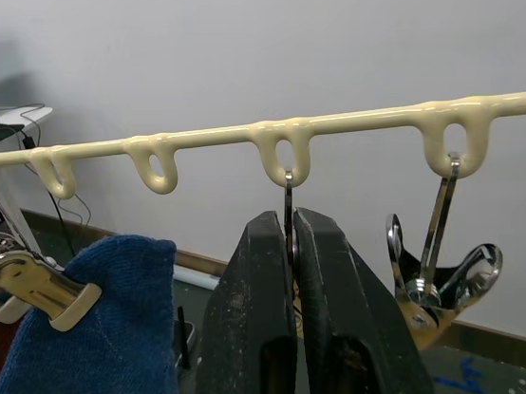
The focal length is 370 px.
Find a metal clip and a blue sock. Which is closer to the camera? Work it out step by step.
Metal clip: pixel (13, 271), depth ≈ 13.0 cm
Blue sock: pixel (113, 363), depth ≈ 15.1 cm
Compare the depths: 13.0 < 15.1
Closer to the camera: metal clip
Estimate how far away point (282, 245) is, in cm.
7.9
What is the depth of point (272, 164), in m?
0.106
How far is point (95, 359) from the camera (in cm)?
14.8
